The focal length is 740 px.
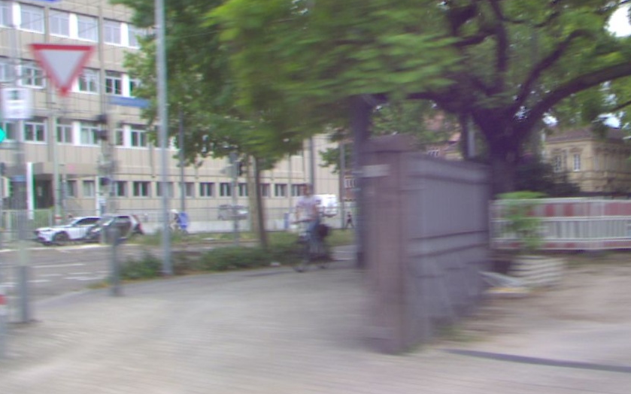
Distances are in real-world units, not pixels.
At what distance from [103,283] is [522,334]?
11.3 metres

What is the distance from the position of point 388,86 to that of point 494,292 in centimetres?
318

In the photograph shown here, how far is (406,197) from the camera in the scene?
6.68 metres

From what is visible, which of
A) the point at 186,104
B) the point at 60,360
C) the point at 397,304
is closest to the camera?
the point at 397,304

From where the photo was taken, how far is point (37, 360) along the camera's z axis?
312 inches

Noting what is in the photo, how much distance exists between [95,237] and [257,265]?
21.7 meters

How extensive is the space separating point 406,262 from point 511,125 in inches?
432

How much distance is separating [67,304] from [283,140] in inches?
170

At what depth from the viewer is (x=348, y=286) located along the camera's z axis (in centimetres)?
1214

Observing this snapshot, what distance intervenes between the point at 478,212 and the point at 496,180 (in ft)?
28.9

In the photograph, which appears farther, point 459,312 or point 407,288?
point 459,312

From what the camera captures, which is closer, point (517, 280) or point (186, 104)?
point (517, 280)

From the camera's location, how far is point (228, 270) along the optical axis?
18595 mm

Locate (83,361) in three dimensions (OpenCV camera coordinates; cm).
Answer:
(-221, 155, 768)

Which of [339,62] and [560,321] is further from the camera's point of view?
[339,62]

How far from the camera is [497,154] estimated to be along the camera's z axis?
57.0 feet

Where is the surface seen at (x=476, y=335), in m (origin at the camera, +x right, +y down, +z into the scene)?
(1.60, 1.33, 7.15)

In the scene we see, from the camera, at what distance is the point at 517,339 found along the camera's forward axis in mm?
7138

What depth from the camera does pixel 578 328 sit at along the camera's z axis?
7641 mm

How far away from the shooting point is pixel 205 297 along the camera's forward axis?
1206 centimetres

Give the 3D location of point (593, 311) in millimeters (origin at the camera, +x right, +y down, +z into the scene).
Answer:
(3339, 1326, 8436)

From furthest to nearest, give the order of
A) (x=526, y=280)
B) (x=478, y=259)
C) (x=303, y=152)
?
1. (x=303, y=152)
2. (x=526, y=280)
3. (x=478, y=259)

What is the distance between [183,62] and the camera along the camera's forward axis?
2286 cm
